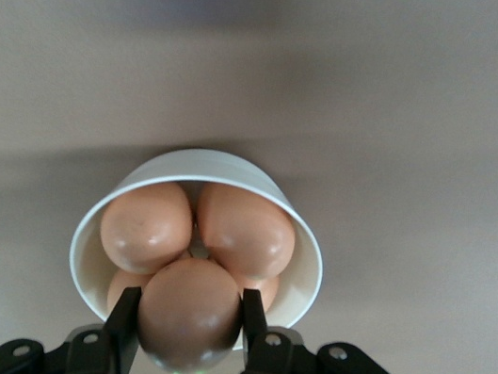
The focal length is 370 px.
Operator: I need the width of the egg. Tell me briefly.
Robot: Maybe 3.9cm.
